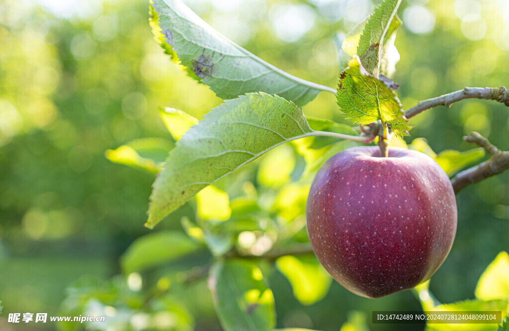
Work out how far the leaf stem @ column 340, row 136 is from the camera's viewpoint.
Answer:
24.1 centimeters.
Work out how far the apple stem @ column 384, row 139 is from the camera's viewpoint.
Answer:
23.5 centimeters.
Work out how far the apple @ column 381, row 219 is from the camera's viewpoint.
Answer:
20.7 centimeters.
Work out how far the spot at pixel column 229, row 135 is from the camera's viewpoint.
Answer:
20.0 centimeters.
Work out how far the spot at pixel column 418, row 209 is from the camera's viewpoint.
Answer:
20.7 centimeters.
